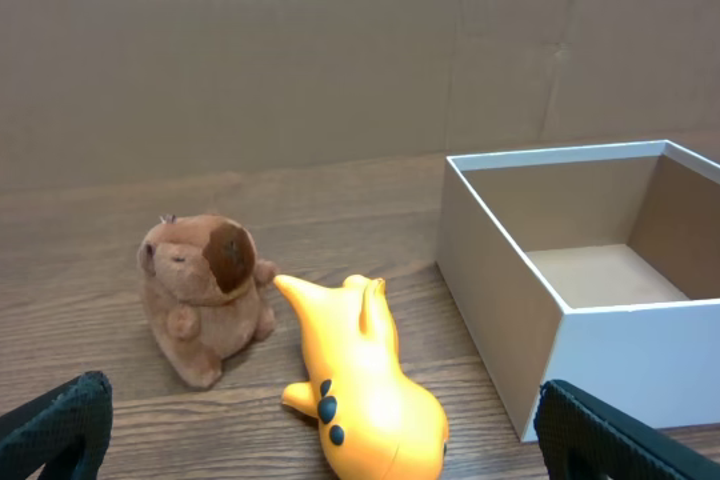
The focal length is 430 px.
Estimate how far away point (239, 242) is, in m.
0.27
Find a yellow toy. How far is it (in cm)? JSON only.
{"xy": [382, 415], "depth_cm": 20.0}
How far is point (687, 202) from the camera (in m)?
0.33
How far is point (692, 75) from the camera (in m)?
0.60
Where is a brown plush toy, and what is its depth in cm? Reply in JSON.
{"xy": [207, 275], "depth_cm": 25.8}
